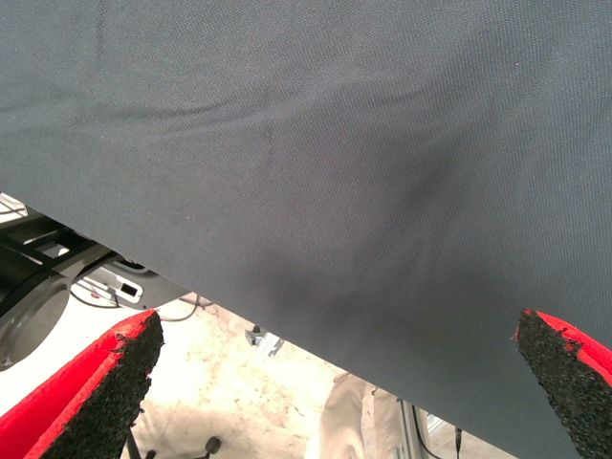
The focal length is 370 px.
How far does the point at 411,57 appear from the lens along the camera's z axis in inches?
5.28

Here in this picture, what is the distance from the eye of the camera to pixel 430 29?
130mm

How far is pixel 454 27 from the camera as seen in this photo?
12.9cm

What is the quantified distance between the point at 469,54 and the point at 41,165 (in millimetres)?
186

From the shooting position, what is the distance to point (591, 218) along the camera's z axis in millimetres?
155

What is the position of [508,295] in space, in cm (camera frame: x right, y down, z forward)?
(9.5, 2.8, 17.5)

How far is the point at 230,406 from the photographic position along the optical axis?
5.228ft

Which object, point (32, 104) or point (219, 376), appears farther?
point (219, 376)

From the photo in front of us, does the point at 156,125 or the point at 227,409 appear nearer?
the point at 156,125

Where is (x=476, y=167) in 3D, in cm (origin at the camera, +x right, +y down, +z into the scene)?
(6.8, -2.8, 15.0)

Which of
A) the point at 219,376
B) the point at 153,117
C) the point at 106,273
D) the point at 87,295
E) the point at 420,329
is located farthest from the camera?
the point at 219,376

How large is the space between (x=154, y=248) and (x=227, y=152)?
6.4cm

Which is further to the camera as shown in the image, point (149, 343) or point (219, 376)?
point (219, 376)

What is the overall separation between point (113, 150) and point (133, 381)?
115 mm

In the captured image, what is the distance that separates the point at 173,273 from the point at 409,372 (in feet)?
0.451

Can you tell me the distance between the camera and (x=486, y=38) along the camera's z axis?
129mm

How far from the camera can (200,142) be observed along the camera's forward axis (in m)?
0.156

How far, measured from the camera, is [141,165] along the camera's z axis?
0.162 metres

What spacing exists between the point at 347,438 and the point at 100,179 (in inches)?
41.16

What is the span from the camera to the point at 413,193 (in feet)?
0.516

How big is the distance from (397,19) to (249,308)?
145 millimetres

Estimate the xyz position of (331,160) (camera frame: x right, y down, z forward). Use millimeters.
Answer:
(9, -32, 154)

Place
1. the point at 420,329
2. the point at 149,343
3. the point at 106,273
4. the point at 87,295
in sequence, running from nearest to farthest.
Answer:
the point at 149,343 → the point at 420,329 → the point at 106,273 → the point at 87,295
